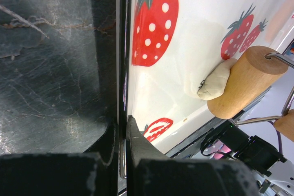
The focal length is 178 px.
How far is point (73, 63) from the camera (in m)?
0.092
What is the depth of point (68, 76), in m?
0.095
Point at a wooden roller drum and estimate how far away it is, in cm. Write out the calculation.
Position in the image: (245, 79)
Endpoints: (231, 68), (256, 97)
Size in the image = √((256 − 231)² + (97 − 68)²) = 38 px
Physical size ≈ 4.1 cm
Distance = focal length × physical size / size in the image = 178 × 4.1 / 38 = 19.2 cm
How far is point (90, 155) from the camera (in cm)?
3.4
